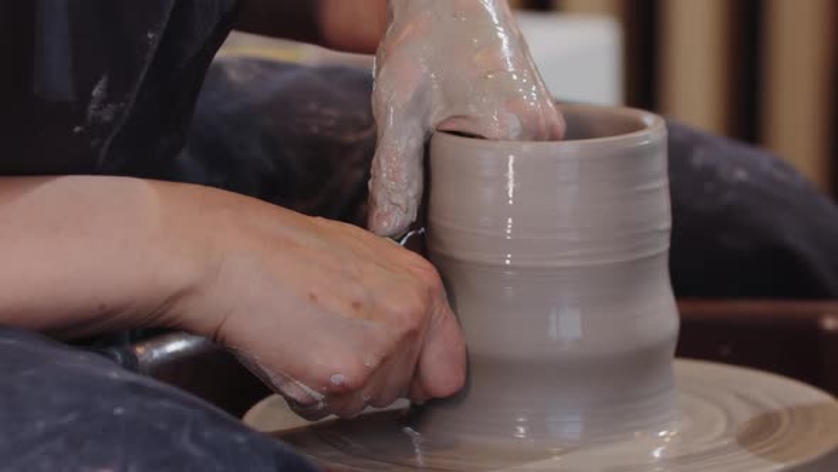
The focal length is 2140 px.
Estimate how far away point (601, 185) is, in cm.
88.1
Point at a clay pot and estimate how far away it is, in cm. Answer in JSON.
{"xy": [557, 279], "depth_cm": 88.4}
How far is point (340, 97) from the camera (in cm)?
120.3
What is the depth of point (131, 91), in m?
0.875
